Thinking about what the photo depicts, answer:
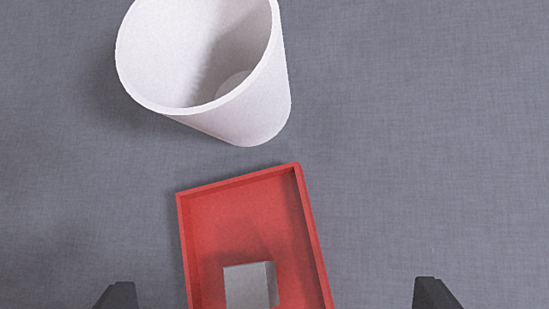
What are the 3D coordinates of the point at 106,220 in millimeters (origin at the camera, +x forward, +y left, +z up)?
(231, 105, -41)

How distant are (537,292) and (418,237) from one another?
0.179 ft

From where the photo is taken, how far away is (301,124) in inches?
8.54

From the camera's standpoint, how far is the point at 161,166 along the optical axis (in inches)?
9.12

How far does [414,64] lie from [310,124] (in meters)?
0.07

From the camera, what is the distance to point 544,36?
0.649ft

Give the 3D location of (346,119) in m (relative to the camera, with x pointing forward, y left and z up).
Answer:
(0.211, -0.041, 0.020)

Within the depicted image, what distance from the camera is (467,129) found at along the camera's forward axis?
194mm

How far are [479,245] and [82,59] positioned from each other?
0.925 ft

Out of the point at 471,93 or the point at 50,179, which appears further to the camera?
the point at 50,179

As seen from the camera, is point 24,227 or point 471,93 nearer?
point 471,93

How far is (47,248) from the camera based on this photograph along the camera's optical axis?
23.5 centimetres

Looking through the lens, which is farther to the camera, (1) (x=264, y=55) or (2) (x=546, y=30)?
(2) (x=546, y=30)

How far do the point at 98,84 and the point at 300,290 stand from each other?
19.7 cm

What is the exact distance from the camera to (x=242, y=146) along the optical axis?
221 mm

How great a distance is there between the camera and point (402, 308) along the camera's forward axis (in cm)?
17.8

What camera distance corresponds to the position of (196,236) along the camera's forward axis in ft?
0.69
